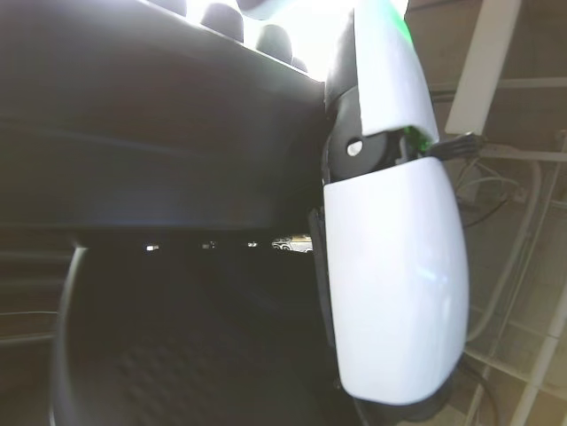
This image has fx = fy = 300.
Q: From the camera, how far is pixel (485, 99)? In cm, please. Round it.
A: Roughly 165 centimetres from the viewpoint.
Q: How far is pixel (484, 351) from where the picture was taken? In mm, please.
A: 2075 millimetres or so.
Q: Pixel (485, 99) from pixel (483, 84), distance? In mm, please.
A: ~88 millimetres
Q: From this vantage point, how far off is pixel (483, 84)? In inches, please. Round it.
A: Roughly 65 inches from the viewpoint.
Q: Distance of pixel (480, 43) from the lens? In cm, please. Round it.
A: I'd estimate 163 centimetres.
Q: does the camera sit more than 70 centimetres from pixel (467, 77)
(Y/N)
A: Y
